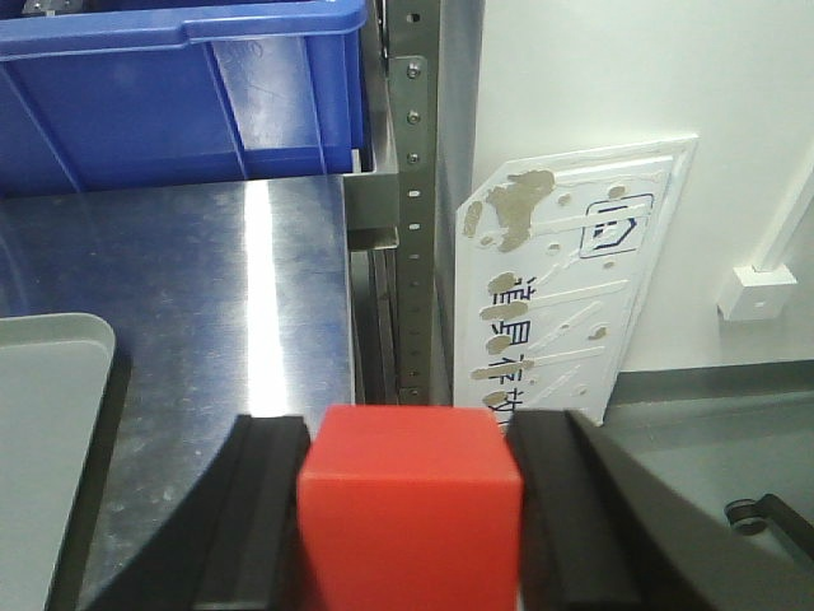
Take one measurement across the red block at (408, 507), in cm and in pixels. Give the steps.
Physical size ≈ 3.2 cm
Opposite edges: (298, 507), (522, 507)
Apparent size = 522 - 298 = 224 px
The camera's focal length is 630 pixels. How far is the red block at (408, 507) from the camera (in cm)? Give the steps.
Depth = focal length × physical size / apparent size = 630 × 3.2 / 224 = 9.0 cm
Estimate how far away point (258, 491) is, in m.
0.09
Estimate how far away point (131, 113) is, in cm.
46.0
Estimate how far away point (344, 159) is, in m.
0.53
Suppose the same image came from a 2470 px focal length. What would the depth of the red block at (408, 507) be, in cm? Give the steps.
Depth = focal length × physical size / apparent size = 2470 × 3.2 / 224 = 35.3 cm
